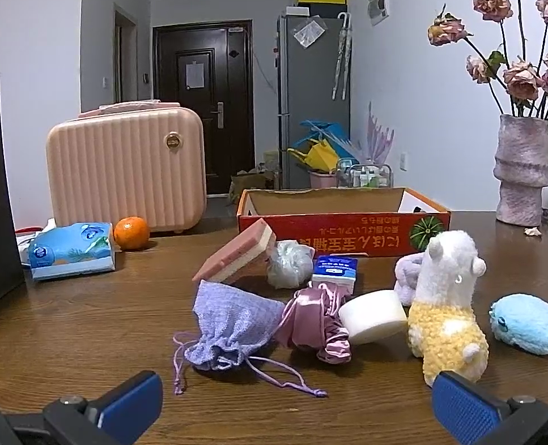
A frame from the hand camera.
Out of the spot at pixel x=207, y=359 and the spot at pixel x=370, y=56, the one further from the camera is the spot at pixel x=370, y=56.
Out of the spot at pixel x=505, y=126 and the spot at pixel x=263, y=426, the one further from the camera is the spot at pixel x=505, y=126.
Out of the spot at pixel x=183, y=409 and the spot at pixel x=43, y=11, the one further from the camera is the spot at pixel x=43, y=11.
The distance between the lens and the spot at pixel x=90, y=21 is 275.6 cm.
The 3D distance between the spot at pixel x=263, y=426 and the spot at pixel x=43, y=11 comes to 326.4 cm.
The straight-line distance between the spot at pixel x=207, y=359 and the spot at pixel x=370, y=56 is 272.0 cm.
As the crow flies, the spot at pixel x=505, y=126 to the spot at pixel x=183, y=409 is 84.2 cm.
